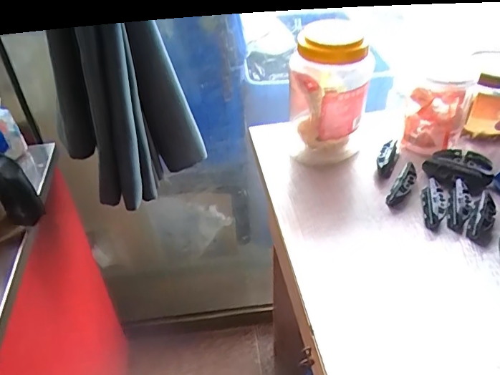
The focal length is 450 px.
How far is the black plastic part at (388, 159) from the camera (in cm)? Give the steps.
Endpoints: (395, 139), (379, 176)
Physical span ≈ 5.2 cm
Span in the image = √((395 - 379)² + (176 - 139)²) = 40 px
Distance from the camera = focal length · physical span / span in the image = 450 · 5.2 / 40 = 58.5 cm
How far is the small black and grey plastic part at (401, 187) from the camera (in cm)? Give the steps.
Endpoints: (412, 163), (389, 207)
Physical span ≈ 6.1 cm
Span in the image = √((412 - 389)² + (207 - 163)²) = 50 px
Distance from the camera = focal length · physical span / span in the image = 450 · 6.1 / 50 = 54.9 cm
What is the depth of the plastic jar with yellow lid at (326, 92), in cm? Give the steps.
Endpoints: (332, 19), (332, 163)
Physical span ≈ 18.6 cm
Span in the image = 163 - 19 = 144 px
Distance from the camera = focal length · physical span / span in the image = 450 · 18.6 / 144 = 58.1 cm
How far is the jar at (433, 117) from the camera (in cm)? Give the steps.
Endpoints: (430, 80), (430, 155)
Physical span ≈ 10.0 cm
Span in the image = 155 - 80 = 75 px
Distance from the camera = focal length · physical span / span in the image = 450 · 10.0 / 75 = 60.0 cm
